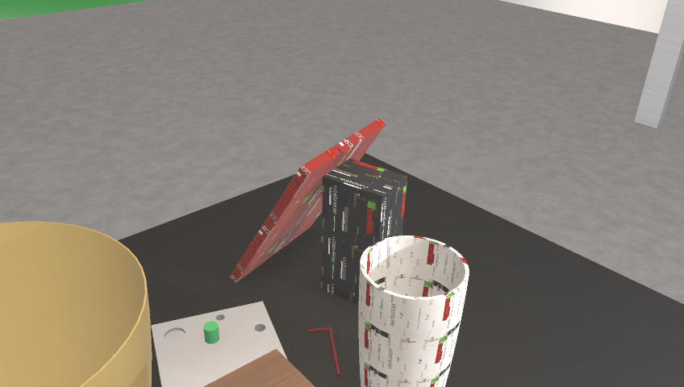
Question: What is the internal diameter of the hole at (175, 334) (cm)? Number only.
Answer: 2.4

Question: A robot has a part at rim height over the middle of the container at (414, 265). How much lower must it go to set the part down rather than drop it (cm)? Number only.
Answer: 16.3

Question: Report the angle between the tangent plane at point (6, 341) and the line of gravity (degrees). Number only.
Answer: 11

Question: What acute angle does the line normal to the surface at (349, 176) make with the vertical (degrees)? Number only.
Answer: 0

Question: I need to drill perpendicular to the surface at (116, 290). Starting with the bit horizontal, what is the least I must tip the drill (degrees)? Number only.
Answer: 5

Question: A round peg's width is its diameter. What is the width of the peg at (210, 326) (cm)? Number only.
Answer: 1.7

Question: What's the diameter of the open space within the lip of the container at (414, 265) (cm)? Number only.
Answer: 10.0

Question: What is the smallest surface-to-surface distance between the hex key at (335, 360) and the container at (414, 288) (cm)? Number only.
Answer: 2.3

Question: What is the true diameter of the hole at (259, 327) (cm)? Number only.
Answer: 1.4

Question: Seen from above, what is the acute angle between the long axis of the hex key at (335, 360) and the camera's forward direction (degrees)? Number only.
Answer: 9

